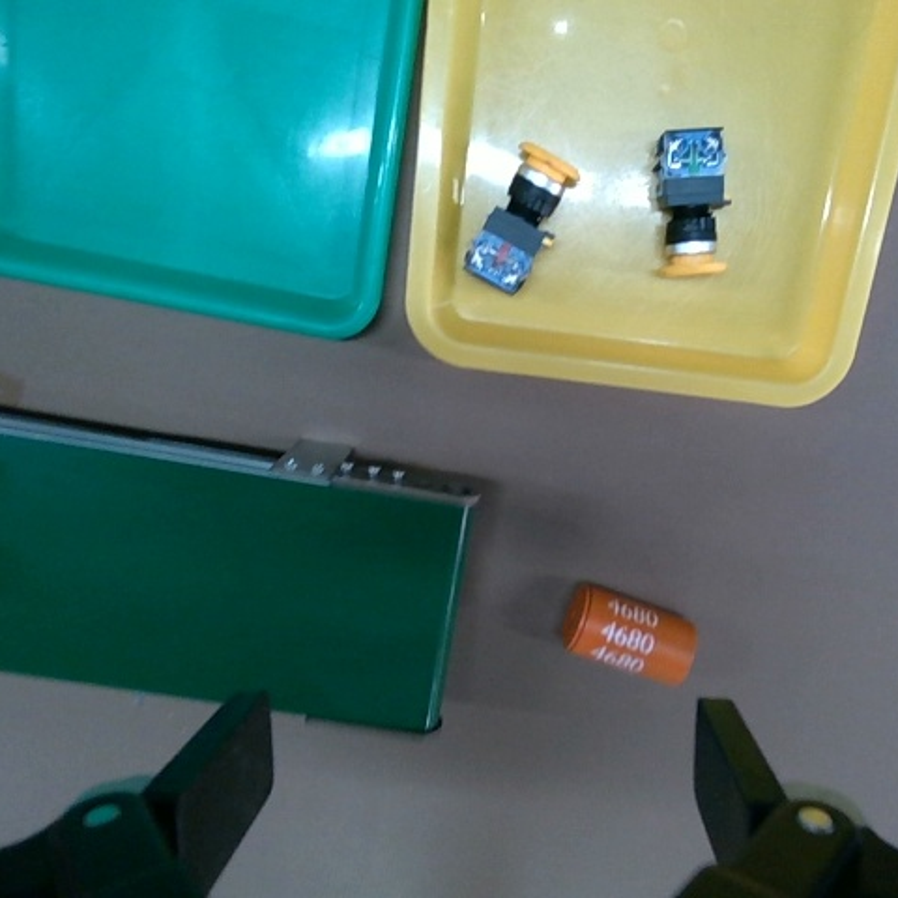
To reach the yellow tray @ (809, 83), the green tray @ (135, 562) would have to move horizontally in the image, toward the right.
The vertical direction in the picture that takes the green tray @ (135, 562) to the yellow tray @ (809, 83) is up.
